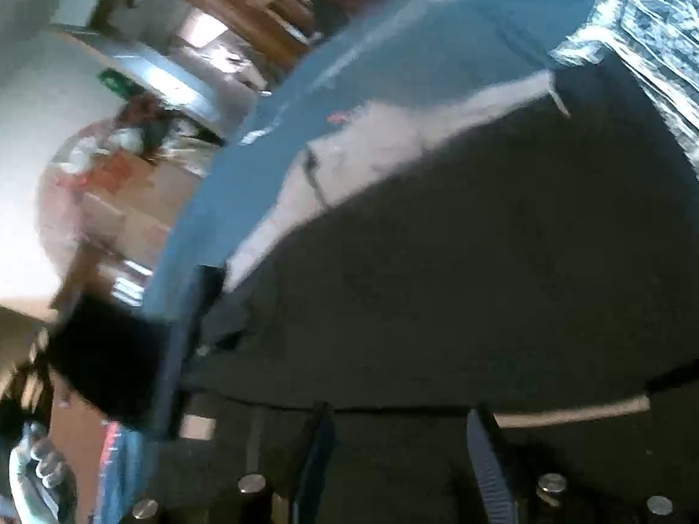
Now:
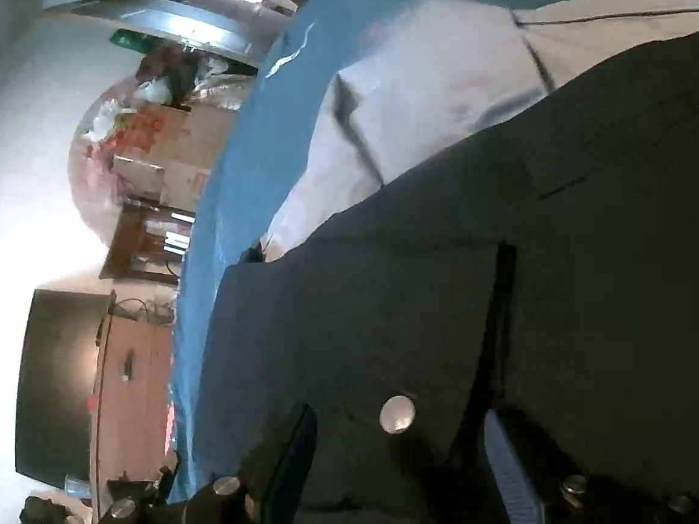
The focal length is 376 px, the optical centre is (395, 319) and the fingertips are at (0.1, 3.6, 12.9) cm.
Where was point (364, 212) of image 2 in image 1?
[319, 225]
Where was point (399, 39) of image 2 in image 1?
[351, 126]
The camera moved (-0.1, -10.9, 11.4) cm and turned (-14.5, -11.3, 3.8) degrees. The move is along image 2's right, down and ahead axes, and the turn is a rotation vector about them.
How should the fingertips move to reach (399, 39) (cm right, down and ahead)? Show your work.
In image 1: (351, 126)
Lens distortion: too large to triangulate
Estimated depth ≈ 19.1 cm
Right of the camera ≈ 0.3 cm
Down from the camera ≈ -17.9 cm
Offset = (right, down, depth) - fingertips = (0.3, -17.9, 19.1) - (0.1, 3.6, 12.9) = (0.2, -21.5, 6.2) cm
Would the fingertips close on that exact spot? no
